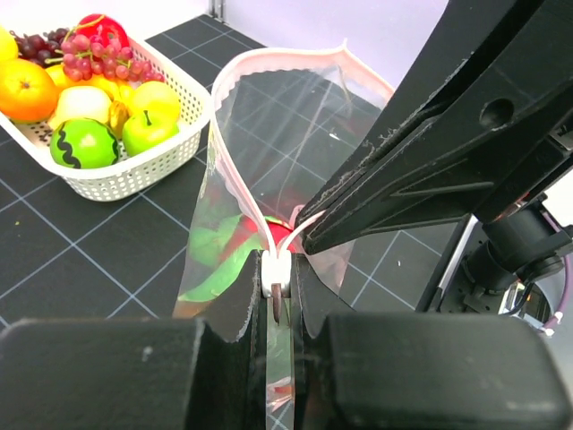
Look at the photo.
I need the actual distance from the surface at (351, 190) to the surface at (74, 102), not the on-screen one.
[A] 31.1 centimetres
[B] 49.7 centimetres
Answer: [B]
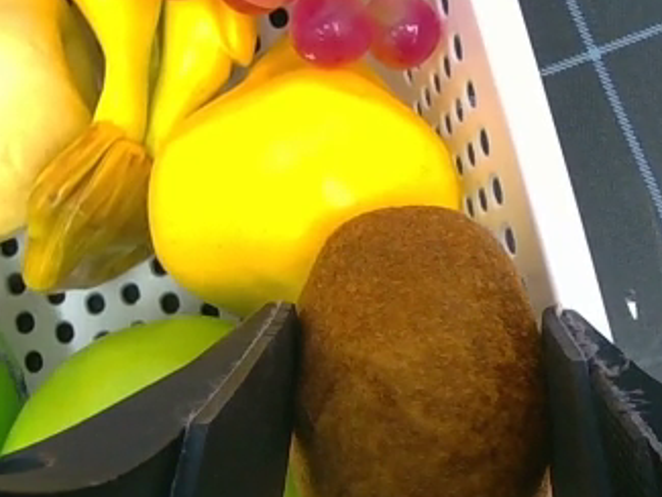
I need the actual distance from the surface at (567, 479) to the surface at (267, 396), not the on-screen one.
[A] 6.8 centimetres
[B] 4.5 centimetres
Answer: [B]
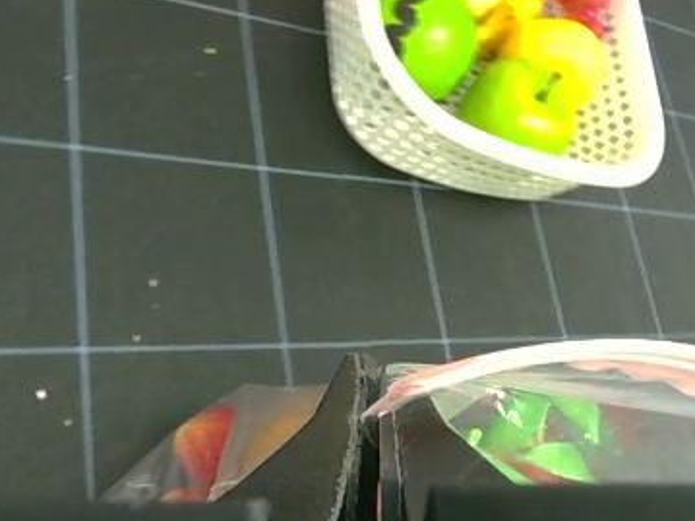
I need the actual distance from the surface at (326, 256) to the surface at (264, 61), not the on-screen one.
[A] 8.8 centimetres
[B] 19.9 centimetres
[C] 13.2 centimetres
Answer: [C]
